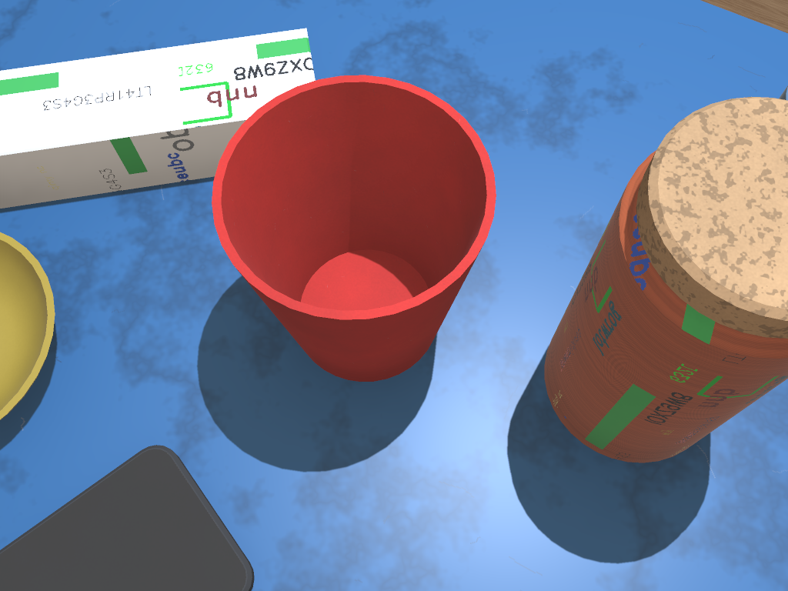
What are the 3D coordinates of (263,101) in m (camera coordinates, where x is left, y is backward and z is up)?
(0.057, -0.348, 0.085)

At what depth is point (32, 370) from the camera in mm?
317

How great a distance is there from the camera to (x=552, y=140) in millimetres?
388

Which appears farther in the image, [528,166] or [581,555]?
[528,166]

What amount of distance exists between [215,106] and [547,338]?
0.581 feet

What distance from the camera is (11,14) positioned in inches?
16.65

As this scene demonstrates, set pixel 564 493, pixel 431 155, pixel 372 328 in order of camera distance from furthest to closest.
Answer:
1. pixel 564 493
2. pixel 431 155
3. pixel 372 328

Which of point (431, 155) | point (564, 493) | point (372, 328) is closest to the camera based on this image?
point (372, 328)

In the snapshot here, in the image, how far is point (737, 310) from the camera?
0.626 feet

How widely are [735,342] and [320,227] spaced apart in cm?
18.2

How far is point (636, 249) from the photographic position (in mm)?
213

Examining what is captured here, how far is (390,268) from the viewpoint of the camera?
1.166 feet

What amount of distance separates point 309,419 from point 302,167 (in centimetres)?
10.5

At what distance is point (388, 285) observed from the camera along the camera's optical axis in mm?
352

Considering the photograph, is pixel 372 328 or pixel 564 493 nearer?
pixel 372 328

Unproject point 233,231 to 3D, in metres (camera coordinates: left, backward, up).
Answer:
(0.053, -0.262, 0.021)

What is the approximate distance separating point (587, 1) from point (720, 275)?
0.916ft

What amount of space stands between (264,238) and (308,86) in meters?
0.06

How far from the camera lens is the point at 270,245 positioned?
0.31m

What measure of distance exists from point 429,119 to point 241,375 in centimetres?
13.8

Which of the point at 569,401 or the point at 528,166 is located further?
the point at 528,166

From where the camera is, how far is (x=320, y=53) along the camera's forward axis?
1.347 feet

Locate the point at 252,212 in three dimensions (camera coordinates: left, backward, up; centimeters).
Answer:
(5.1, -28.5, 3.0)
